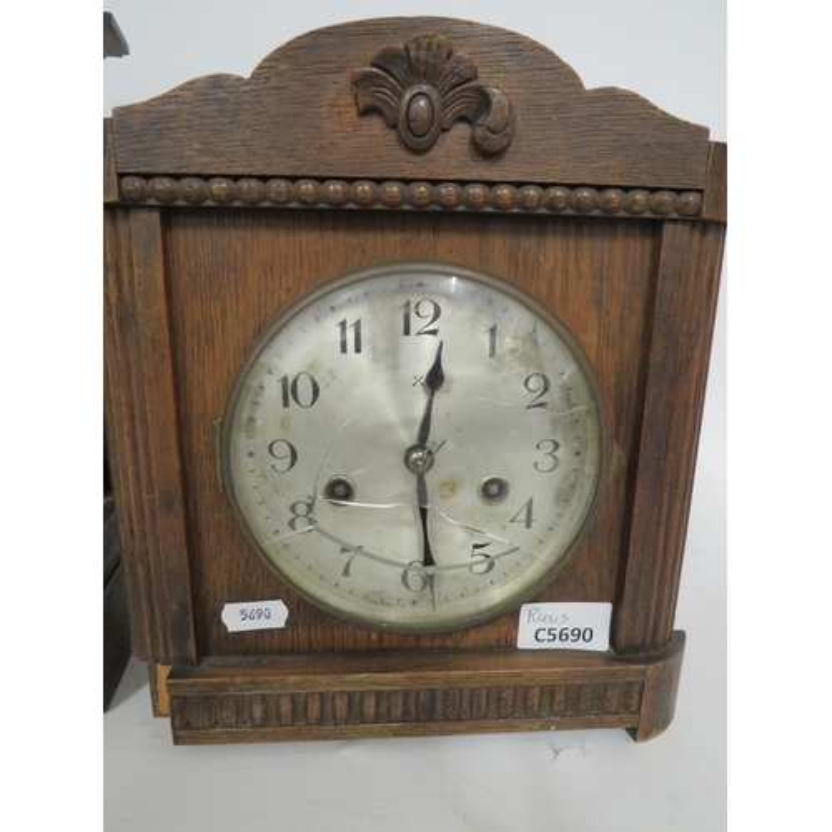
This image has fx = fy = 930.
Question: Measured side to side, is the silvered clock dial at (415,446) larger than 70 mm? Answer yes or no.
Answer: Yes

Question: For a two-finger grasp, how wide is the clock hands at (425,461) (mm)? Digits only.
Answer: 13

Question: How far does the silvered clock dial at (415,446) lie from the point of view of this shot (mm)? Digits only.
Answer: 447

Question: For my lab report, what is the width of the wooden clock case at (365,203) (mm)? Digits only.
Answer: 283

